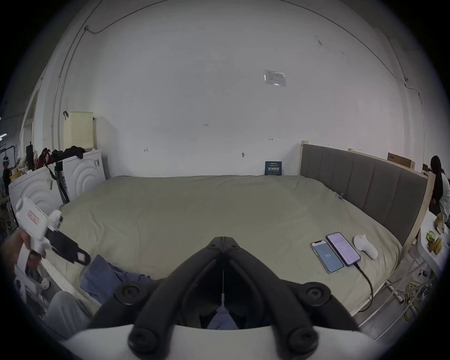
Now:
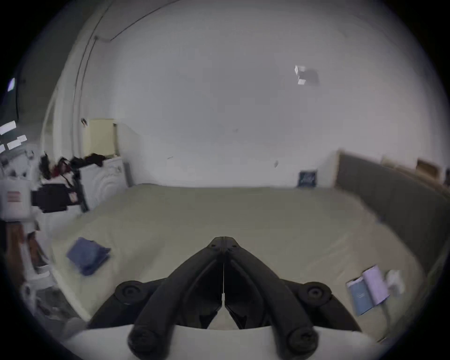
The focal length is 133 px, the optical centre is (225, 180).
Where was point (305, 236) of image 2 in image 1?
[265, 210]
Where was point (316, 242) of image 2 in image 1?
[276, 215]
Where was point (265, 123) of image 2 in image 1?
[233, 118]
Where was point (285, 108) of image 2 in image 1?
[252, 105]
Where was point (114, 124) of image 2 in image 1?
[94, 118]
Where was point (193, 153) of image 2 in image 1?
[167, 145]
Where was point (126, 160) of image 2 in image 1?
[104, 153]
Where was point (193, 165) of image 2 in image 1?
[166, 157]
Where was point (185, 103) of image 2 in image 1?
[162, 99]
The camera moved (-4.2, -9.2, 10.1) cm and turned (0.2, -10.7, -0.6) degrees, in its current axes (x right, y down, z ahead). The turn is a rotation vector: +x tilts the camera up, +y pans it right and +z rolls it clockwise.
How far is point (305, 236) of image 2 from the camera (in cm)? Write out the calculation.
In image 1: (265, 210)
Lens distortion: too large to triangulate
Depth: about 49.7 cm
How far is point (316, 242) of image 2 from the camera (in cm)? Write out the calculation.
In image 1: (276, 215)
Lens distortion: too large to triangulate
Depth: about 44.4 cm
